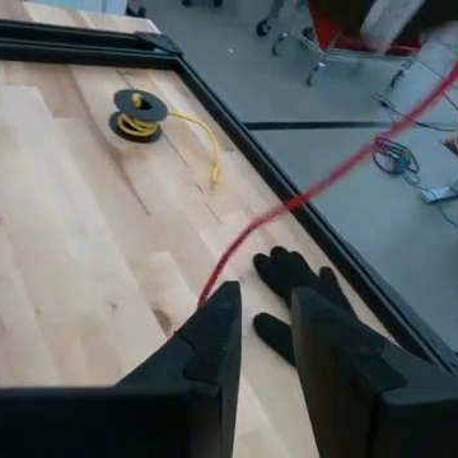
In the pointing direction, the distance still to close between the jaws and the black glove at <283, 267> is 28.4 centimeters.
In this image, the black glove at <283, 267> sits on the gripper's right.
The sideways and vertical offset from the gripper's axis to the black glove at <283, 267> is 4.3 centimeters to the right and 12.7 centimeters down.
